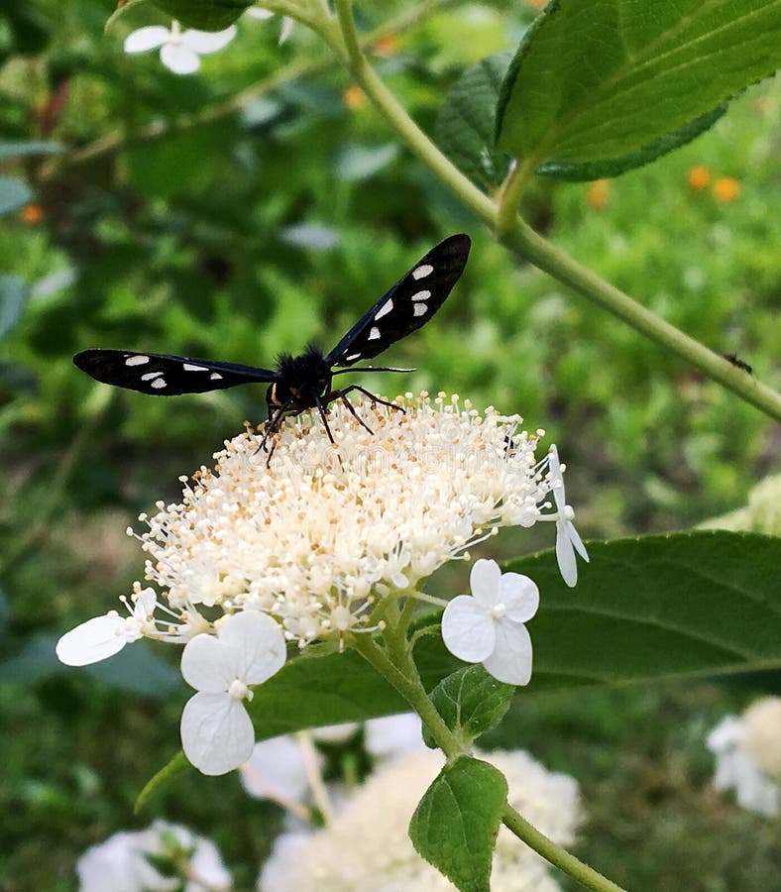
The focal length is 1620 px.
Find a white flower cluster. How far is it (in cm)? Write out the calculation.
Position in the image: (334, 552)
Opposite edges: (60, 659), (556, 461)
Size in the image = sqrt((556 - 60)^2 + (659 - 461)^2) = 534 px
True size ≈ 5.0 cm
Depth = focal length * true size / size in the image = 1620 * 5.0 / 534 = 15.2 cm
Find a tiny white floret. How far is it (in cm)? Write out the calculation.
Position in the image: (226, 688)
Opposite edges: (202, 771), (252, 611)
Size in the image = sqrt((252 - 202)^2 + (771 - 611)^2) = 168 px
True size ≈ 1.4 cm
Depth = focal length * true size / size in the image = 1620 * 1.4 / 168 = 13.5 cm
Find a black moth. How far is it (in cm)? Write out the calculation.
Position in the image: (305, 367)
Opposite edges: (97, 379), (457, 280)
Size in the image = sqrt((457 - 97)^2 + (379 - 280)^2) = 373 px
True size ≈ 3.8 cm
Depth = focal length * true size / size in the image = 1620 * 3.8 / 373 = 16.5 cm
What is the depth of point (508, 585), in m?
0.143
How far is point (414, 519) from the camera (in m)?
0.149
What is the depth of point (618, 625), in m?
0.180
